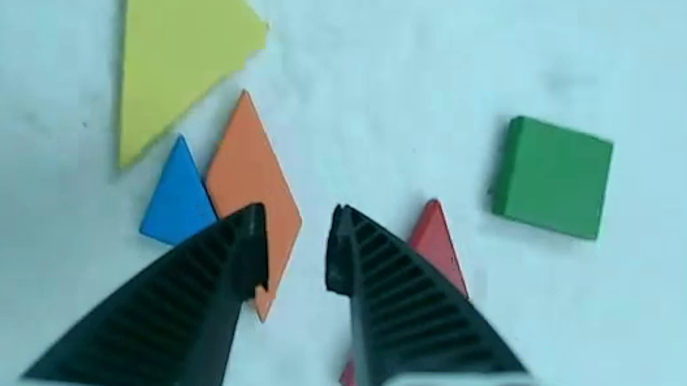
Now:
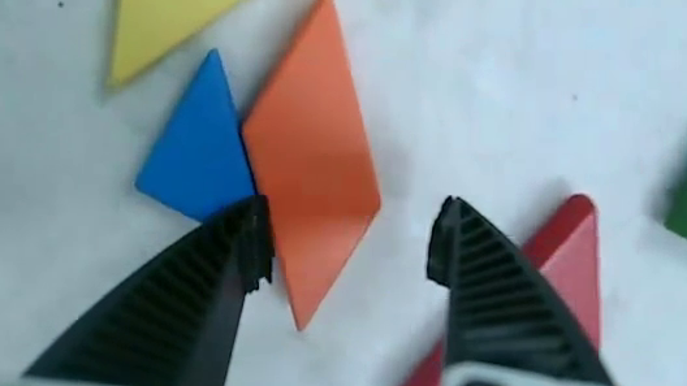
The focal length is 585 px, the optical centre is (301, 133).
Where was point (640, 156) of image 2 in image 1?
[463, 168]
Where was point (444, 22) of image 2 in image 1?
[321, 103]
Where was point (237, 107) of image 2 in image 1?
[199, 171]
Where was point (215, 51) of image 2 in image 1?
[181, 136]
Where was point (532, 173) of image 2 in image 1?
[397, 189]
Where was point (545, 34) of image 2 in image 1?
[384, 101]
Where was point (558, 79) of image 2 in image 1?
[399, 127]
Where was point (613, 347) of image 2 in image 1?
[486, 308]
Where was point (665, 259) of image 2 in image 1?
[501, 236]
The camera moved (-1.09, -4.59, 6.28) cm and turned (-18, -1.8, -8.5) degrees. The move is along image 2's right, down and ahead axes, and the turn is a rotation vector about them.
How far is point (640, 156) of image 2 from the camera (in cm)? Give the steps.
In image 1: (463, 168)
Lens distortion: small
With the camera's turn undone = (463, 168) rotated by (18, 1.8, 8.5) degrees = (494, 7)
Disparity in y = 7 - 156 = -149 px
Pixels from centre = 7 - 133 = -126 px
Depth = (focal length · move down - pixels from centre · move ahead) / disparity = (585 · (-4.59) - (-126) · 6.28) / (-149) = (-2685.15 - (-791.28)) / (-149) = -1893.87 / (-149) = 12.7 cm
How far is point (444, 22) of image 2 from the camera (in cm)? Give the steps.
In image 1: (321, 103)
Lens distortion: small
With the camera's turn undone = (321, 103) rotated by (18, 1.8, 8.5) degrees = (360, -85)
Disparity in y = -85 - 22 = -107 px
Pixels from centre = -85 - 133 = -218 px
Depth = (focal length · move down - pixels from centre · move ahead) / disparity = (585 · (-4.59) - (-218) · 6.28) / (-107) = (-2685.15 - (-1369.04)) / (-107) = -1316.11 / (-107) = 12.3 cm
